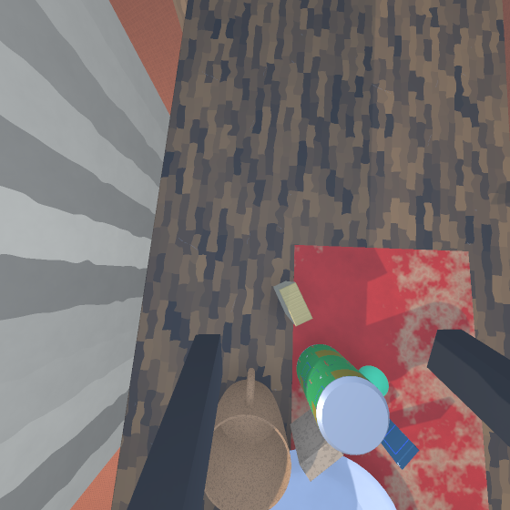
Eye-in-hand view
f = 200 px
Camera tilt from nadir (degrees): 6
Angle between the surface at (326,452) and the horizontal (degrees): 1
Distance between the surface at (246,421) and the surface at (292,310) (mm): 197
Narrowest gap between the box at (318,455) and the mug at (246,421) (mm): 16
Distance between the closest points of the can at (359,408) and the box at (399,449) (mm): 75
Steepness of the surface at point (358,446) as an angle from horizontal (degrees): 0
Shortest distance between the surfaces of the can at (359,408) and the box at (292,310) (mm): 59
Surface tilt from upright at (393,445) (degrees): 0
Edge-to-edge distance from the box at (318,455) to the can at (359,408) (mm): 14
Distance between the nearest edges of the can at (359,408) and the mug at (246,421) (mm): 39
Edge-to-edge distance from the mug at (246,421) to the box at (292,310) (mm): 82
